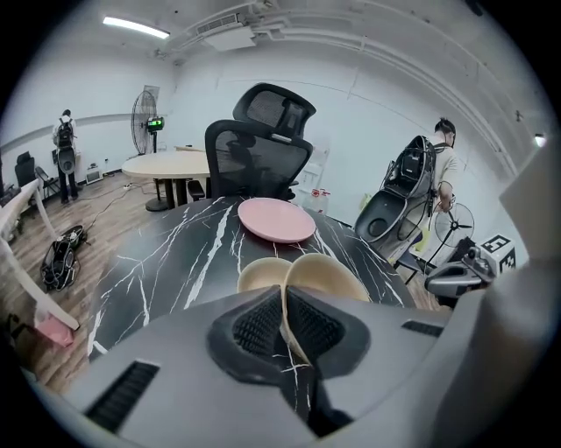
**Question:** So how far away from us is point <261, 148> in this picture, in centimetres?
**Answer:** Roughly 47.9 cm.

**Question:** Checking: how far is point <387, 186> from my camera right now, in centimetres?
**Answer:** Roughly 82.4 cm.

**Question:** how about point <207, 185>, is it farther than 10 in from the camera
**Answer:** Yes.

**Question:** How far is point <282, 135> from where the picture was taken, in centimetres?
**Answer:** Roughly 44.7 cm.

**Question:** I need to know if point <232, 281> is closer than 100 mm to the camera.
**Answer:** No.

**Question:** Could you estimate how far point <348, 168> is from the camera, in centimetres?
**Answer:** Roughly 185.0 cm.

